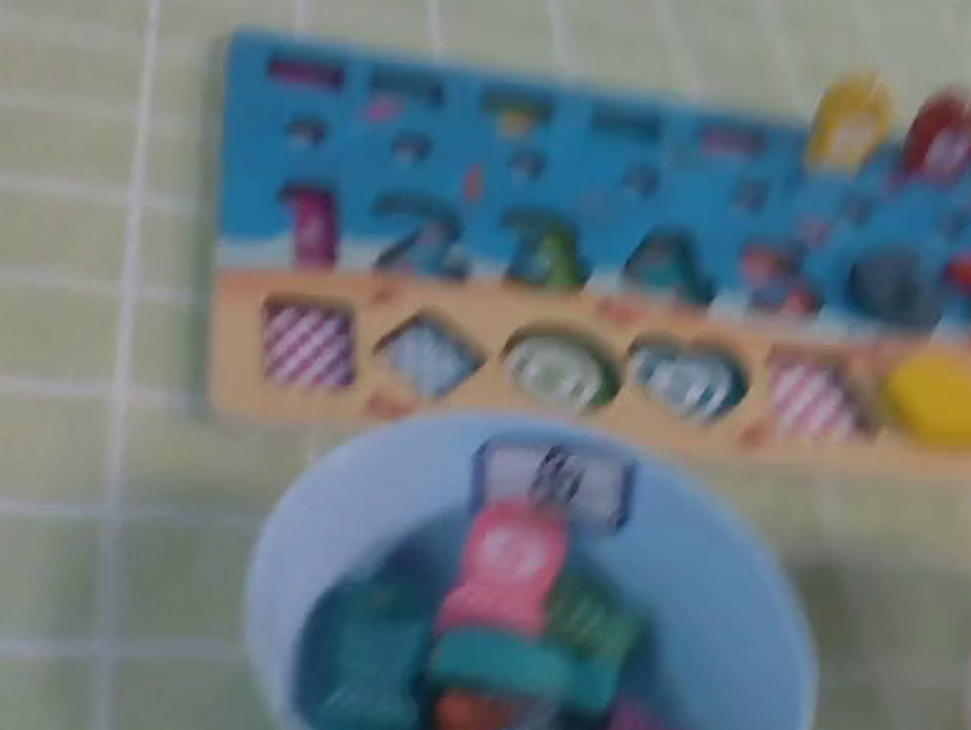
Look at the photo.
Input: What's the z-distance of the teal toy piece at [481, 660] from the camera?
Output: 33.3 centimetres
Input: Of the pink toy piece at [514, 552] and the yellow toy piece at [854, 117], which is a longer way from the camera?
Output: The yellow toy piece
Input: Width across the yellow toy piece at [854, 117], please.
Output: 2.5 centimetres
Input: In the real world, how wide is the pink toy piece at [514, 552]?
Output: 2.1 centimetres
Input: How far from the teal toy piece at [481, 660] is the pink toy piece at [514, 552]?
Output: 2.9 centimetres
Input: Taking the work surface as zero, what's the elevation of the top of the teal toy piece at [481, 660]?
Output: 2.7 centimetres
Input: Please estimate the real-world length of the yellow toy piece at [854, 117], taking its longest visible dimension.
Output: 3.5 centimetres
